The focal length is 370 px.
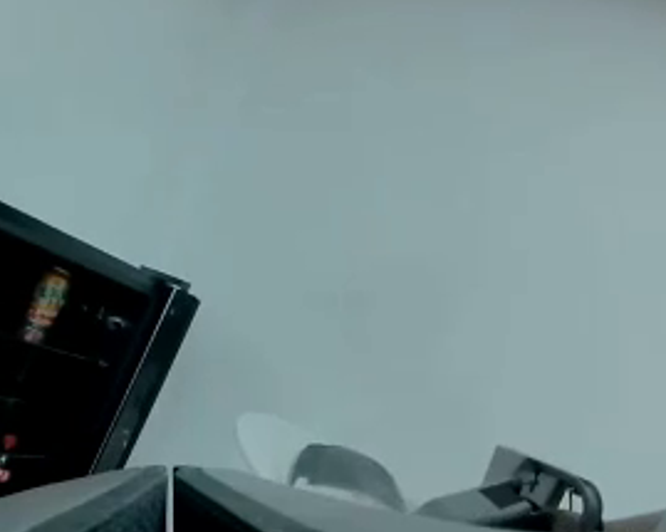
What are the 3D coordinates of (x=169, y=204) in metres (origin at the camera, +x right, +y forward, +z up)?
(-0.455, 1.001, 0.188)

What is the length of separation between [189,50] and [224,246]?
0.589 metres

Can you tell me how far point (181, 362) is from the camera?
2.913 ft

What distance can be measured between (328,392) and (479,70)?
3.099ft

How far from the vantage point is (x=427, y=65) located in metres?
1.083

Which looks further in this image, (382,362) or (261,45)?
(261,45)

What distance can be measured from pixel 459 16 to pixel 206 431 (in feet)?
4.619

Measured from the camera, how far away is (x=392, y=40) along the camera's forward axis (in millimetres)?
1128

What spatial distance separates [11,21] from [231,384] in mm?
954

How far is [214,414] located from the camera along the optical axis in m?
0.843

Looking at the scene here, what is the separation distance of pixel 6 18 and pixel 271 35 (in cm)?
89.9

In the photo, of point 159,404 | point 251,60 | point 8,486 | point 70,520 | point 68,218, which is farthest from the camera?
point 251,60

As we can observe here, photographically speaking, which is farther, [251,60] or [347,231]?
[251,60]

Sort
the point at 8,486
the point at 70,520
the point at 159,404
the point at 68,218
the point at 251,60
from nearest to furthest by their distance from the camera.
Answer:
the point at 70,520 < the point at 8,486 < the point at 68,218 < the point at 159,404 < the point at 251,60

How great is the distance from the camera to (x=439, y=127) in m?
1.012

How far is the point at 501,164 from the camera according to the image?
0.961 m

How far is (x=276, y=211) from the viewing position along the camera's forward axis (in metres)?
0.992

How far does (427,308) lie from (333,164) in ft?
1.416

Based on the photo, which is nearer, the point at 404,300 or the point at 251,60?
the point at 404,300

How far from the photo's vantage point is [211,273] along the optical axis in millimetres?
955

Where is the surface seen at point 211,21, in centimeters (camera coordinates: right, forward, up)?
(-30.8, 101.4, 76.8)

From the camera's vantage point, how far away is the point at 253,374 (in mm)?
866

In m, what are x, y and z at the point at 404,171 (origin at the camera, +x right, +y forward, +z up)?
(0.184, 0.986, 0.231)
